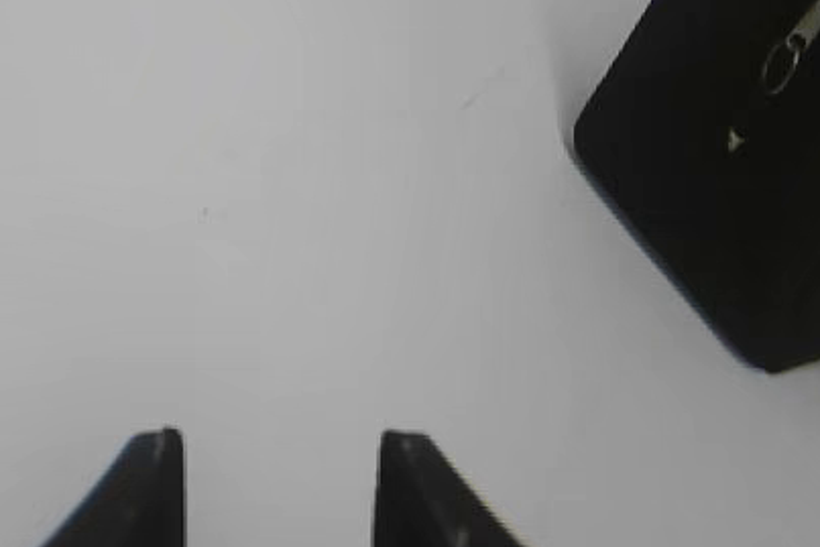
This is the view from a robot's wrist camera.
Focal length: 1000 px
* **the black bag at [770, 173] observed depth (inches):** 15
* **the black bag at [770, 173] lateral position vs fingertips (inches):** right: 7
